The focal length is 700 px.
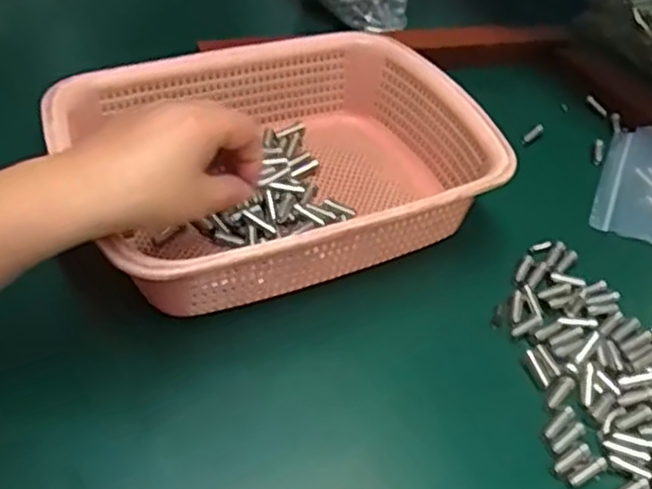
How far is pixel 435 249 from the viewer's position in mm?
527

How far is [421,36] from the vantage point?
0.732 m

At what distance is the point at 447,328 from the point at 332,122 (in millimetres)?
245

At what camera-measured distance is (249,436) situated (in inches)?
16.34

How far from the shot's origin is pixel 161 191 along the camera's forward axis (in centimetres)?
38.5

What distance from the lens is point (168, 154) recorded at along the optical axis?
0.385 m

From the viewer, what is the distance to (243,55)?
0.595 metres

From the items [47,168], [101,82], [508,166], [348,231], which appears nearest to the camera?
[47,168]

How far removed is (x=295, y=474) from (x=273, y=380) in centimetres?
6.1

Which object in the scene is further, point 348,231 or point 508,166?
point 508,166

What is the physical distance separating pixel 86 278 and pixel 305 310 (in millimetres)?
141

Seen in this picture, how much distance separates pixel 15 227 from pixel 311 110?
330mm

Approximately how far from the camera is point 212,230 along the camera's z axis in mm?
521

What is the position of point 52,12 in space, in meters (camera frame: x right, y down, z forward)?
(-0.495, -0.415, 1.332)

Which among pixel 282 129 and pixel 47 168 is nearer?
pixel 47 168

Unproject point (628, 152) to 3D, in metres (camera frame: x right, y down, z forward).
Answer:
(0.277, -0.082, 0.644)

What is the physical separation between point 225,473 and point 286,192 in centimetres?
23.4

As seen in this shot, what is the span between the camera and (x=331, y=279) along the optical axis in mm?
494

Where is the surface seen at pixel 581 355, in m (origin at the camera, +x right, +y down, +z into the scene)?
(0.172, 0.076, 0.462)

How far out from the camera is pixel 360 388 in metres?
0.432

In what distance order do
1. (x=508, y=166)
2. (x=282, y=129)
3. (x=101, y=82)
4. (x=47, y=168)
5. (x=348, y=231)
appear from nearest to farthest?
1. (x=47, y=168)
2. (x=348, y=231)
3. (x=508, y=166)
4. (x=101, y=82)
5. (x=282, y=129)

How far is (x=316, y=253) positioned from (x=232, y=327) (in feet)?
0.247
